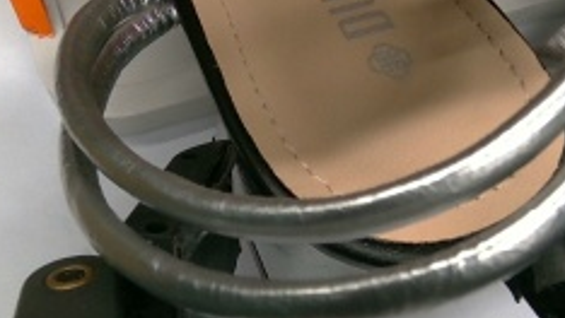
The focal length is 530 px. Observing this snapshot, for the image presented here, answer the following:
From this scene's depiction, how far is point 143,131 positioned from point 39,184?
0.030 meters

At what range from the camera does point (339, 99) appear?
8.0cm

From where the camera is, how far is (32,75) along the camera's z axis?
0.508ft

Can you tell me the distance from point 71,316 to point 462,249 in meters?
0.046

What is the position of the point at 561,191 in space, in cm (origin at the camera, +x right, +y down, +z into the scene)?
(3.3, 0.4, 6.0)

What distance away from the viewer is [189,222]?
6.6 cm

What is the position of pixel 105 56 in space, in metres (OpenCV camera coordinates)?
(-0.030, -0.018, 0.093)

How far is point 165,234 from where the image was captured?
74 millimetres

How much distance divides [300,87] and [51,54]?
9.3 cm

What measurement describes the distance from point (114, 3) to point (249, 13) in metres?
0.025

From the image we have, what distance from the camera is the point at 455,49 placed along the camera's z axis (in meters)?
0.085

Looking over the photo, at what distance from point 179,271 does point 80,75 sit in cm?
3.7

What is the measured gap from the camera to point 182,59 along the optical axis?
152 mm

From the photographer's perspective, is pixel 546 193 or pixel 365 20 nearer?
pixel 546 193

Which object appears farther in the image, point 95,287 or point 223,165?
point 223,165

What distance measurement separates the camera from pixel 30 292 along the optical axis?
0.067 m

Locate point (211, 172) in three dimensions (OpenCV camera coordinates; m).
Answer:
(-0.012, 0.002, 0.089)

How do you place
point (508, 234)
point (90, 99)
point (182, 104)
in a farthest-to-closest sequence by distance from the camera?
point (182, 104)
point (90, 99)
point (508, 234)

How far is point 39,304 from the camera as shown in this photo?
65mm

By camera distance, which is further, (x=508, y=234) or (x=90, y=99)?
(x=90, y=99)

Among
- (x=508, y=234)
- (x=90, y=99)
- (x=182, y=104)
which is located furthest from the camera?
(x=182, y=104)

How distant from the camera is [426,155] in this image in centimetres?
7.4

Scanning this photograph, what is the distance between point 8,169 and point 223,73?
9.0cm
